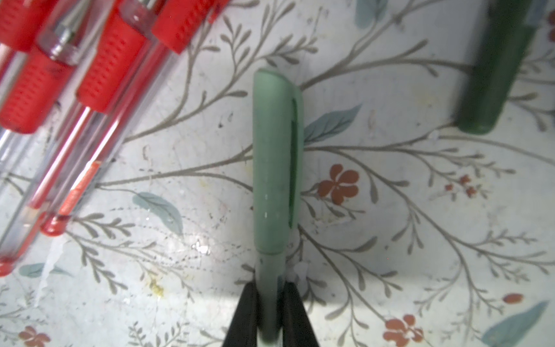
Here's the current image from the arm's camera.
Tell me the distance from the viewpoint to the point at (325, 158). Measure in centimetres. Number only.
8.5
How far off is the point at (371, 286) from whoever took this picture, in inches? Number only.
3.9
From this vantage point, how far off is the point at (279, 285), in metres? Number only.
0.092
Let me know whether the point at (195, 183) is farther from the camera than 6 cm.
Yes
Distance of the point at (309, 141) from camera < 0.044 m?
No
